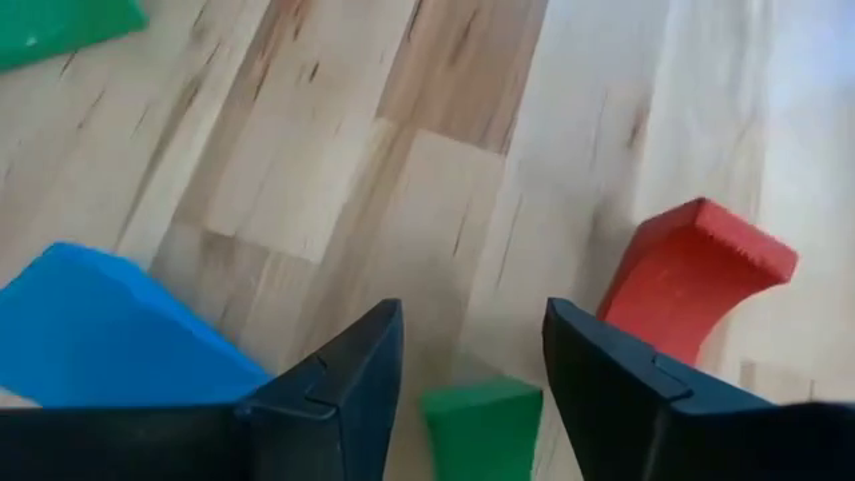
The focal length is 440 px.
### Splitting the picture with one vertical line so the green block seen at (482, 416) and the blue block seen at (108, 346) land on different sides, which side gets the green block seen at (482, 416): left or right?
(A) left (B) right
(B) right

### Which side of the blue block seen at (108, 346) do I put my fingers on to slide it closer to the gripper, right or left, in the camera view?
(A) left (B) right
(A) left

